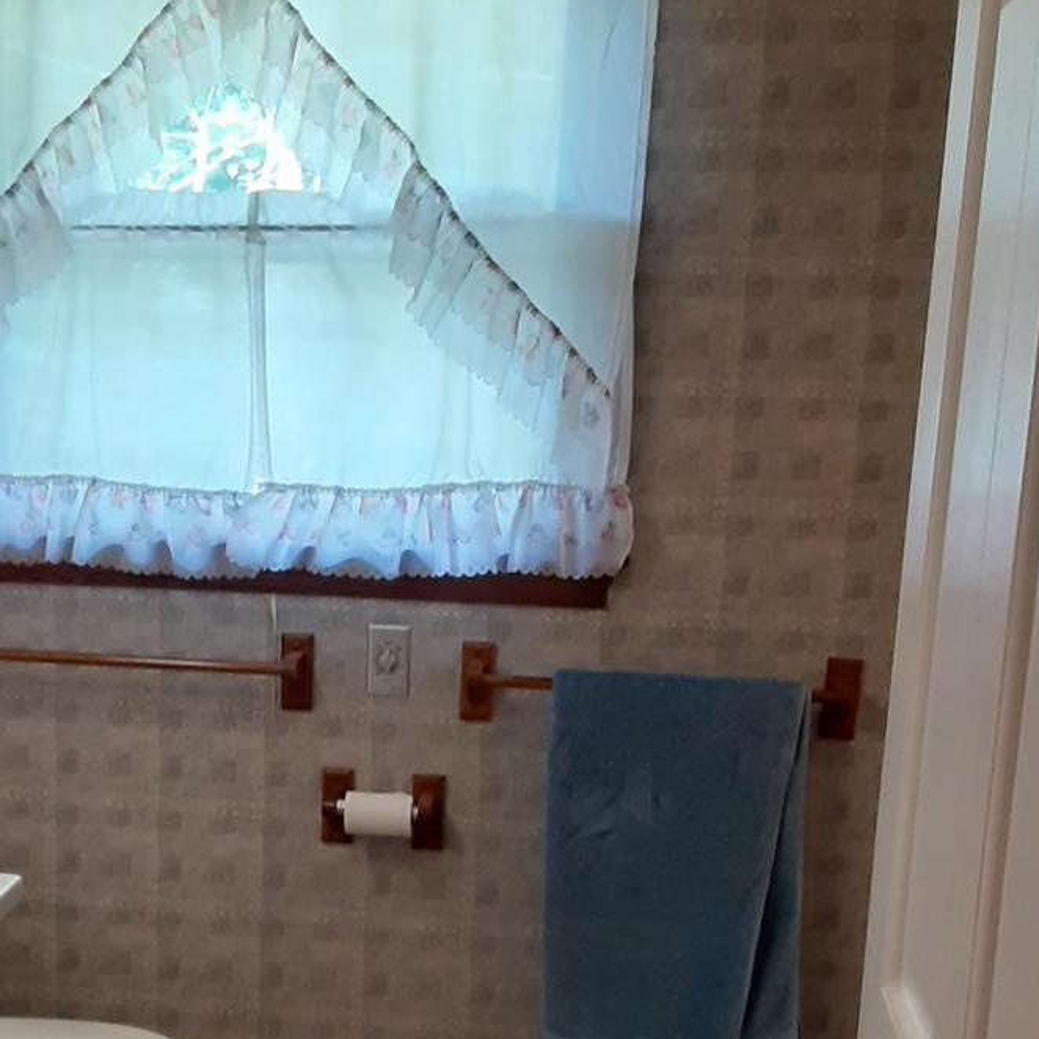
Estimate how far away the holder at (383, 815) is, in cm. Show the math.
Edges: (320, 808), (447, 814)
Physical size ≈ 20.6 cm
Size in the image = √((447 - 320)² + (814 - 808)²) = 127 px
Focal length ≈ 1880 px
Distance = focal length × physical size / size in the image = 1880 × 20.6 / 127 = 304.9 cm
